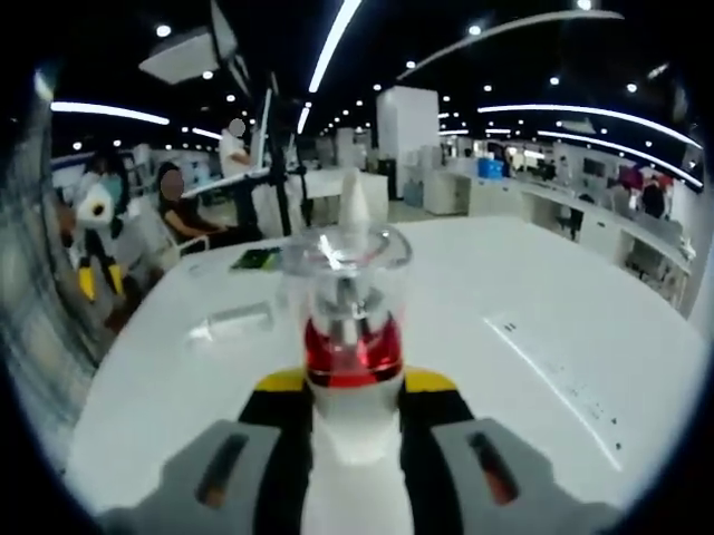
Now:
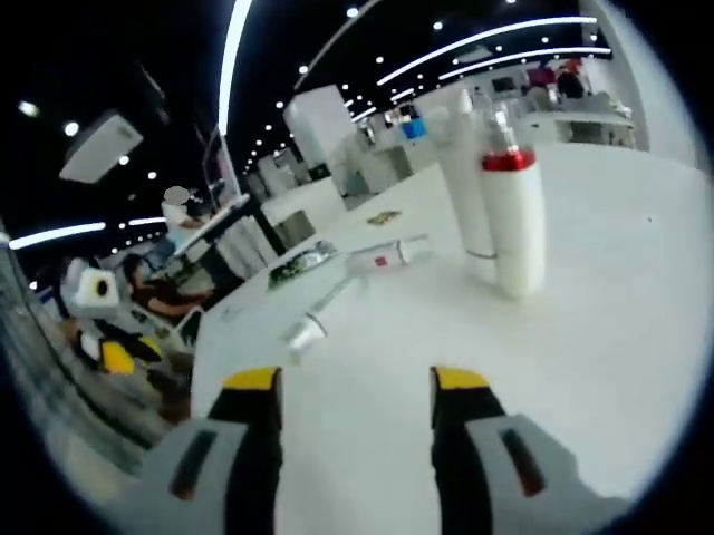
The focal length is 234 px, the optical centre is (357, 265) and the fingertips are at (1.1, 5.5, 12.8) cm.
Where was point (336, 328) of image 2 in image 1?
[227, 340]
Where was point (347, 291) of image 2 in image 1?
[249, 318]
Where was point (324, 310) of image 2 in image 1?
[222, 322]
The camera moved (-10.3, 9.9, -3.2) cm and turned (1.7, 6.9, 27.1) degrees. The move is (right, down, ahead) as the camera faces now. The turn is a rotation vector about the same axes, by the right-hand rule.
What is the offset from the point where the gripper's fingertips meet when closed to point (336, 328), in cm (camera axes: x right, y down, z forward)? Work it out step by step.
Same point in image 1: (227, 340)
Lens distortion: too large to triangulate
Depth: about 25.8 cm
Right of the camera: about -2.4 cm
Down from the camera: about 7.1 cm
From the fingertips = (right, down, depth) - fingertips = (-2.4, 7.1, 25.8) - (1.1, 5.5, 12.8) = (-3.5, 1.6, 13.0) cm
Would closing now pinch that exact spot? no
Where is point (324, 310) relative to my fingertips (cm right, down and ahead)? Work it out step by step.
Same point in image 1: (222, 322)
Lens distortion: too large to triangulate
Depth: about 25.0 cm
Right of the camera = (x - centre x) * depth / focal length = (324 - 357) * 25.0 / 234 = -3.5 cm
Down from the camera = (y - centre y) * depth / focal length = (310 - 265) * 25.0 / 234 = 4.8 cm
From the fingertips = (right, down, depth) - fingertips = (-3.5, 4.8, 25.0) - (1.1, 5.5, 12.8) = (-4.6, -0.7, 12.2) cm
Would closing now pinch that exact spot? no
